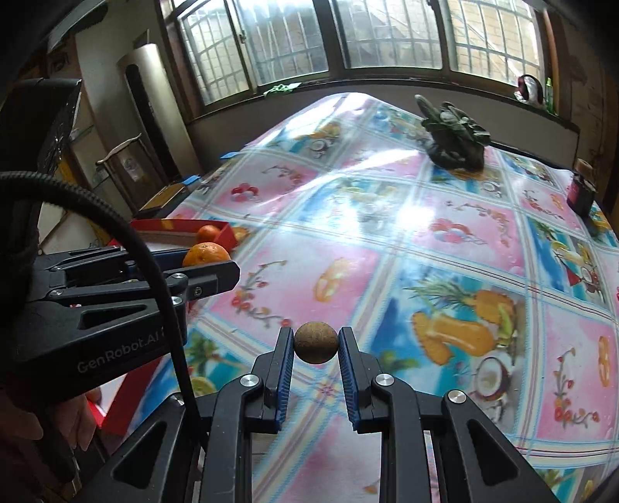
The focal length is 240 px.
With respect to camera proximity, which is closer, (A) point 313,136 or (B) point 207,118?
(A) point 313,136

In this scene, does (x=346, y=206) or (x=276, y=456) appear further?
(x=346, y=206)

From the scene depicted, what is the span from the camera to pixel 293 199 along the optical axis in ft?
1.061

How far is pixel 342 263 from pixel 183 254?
0.458 ft

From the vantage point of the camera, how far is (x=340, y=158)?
37.2 centimetres

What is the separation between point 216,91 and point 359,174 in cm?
206.4

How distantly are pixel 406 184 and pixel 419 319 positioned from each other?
21.3 cm

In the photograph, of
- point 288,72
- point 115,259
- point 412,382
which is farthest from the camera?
point 288,72

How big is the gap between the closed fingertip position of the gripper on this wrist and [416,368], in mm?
78

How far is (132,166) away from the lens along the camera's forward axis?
4.006 feet

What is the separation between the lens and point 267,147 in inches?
15.42

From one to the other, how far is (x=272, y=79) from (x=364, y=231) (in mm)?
1720

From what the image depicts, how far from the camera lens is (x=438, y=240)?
216 millimetres

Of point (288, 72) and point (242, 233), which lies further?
point (288, 72)

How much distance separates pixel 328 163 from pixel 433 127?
200 millimetres

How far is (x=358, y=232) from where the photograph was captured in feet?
0.814

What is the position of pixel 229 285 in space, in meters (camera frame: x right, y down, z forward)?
(-0.052, 0.007, 0.144)

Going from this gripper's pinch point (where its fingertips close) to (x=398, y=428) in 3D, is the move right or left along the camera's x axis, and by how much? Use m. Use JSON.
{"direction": "right", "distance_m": 0.023}

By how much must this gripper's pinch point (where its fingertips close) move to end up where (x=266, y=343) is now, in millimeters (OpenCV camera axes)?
(-37, 17, 52)

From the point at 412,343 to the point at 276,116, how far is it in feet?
5.189

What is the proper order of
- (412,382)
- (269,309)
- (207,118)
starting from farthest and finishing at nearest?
1. (207,118)
2. (269,309)
3. (412,382)

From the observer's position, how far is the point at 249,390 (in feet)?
0.241

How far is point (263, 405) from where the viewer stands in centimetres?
7.1

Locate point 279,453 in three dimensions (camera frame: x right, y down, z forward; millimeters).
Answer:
(-21, 115, 121)

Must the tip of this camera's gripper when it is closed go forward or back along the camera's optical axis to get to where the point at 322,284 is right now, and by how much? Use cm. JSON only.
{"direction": "forward", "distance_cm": 8.2}

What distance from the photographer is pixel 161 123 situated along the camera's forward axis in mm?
1273

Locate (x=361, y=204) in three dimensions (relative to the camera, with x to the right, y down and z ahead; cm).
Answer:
(6.2, -8.8, 28.3)
